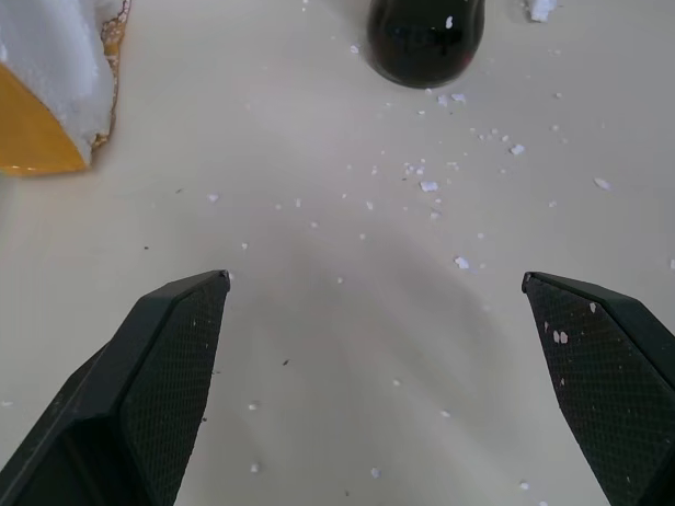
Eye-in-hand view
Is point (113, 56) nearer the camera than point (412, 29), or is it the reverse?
Point (412, 29)
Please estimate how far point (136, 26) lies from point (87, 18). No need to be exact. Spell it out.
Thirty-five millimetres
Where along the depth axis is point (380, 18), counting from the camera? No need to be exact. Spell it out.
One hundred ninety-nine millimetres
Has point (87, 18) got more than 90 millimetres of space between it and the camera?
Yes
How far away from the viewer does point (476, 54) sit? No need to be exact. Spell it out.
Two hundred twenty-five millimetres
